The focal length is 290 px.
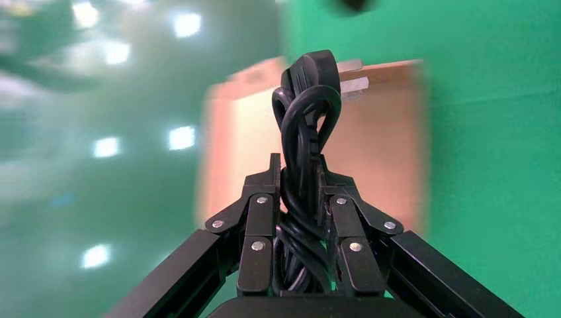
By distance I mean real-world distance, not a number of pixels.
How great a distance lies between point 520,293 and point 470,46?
0.30 meters

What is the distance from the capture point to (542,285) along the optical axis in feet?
1.05

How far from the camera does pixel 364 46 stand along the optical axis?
0.43m

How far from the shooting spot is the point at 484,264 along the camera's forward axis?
0.34m

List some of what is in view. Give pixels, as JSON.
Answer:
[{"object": "thick black power cord", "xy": [300, 139]}]

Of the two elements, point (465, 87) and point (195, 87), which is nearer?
point (465, 87)

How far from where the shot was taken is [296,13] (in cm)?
49.0

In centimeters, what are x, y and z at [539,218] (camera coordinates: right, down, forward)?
(29.3, 6.4, 32.3)

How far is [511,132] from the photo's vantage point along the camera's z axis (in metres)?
0.34

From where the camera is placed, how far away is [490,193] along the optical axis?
34.4cm

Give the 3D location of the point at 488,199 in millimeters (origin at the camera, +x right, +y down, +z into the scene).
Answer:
(250, 44, 344)

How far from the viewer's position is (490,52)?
360mm

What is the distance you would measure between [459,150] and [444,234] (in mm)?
107

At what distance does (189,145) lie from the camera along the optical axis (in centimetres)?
55.6

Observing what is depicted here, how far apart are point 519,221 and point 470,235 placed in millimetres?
53

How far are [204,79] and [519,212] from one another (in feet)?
1.73

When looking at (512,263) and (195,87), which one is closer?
(512,263)
